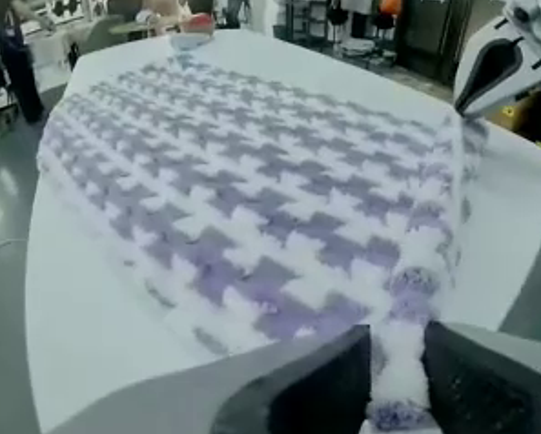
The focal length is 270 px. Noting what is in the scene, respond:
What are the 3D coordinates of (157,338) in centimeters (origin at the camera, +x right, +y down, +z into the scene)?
(-6.5, 6.5, 15.9)

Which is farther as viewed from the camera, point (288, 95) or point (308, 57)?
point (308, 57)

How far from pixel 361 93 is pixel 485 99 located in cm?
22.3

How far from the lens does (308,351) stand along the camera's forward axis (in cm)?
9.0

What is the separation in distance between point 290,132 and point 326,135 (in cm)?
4.1

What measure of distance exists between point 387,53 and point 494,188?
13.935ft

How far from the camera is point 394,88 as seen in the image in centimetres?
41.7

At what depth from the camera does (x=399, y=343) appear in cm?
10.5

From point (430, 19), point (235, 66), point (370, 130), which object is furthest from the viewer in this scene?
point (430, 19)

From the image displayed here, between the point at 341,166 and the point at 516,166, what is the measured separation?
0.218 meters

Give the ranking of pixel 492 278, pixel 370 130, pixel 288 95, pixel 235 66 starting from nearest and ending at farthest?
pixel 492 278 → pixel 370 130 → pixel 288 95 → pixel 235 66

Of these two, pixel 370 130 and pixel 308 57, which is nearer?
pixel 370 130

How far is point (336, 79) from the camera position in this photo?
45.3cm

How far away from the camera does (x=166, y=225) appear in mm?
218

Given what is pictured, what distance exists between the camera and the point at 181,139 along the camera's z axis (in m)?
0.312

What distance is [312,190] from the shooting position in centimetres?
23.0

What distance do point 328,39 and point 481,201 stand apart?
15.001 feet

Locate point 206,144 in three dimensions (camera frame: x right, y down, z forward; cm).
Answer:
(-6.8, -7.2, 29.9)

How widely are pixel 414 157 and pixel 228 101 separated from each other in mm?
263

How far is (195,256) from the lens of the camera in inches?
7.63

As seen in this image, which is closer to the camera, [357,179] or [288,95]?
[357,179]

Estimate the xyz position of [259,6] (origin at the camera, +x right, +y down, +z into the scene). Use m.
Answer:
(-0.454, -3.359, 4.024)

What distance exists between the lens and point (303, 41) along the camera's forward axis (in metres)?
4.036
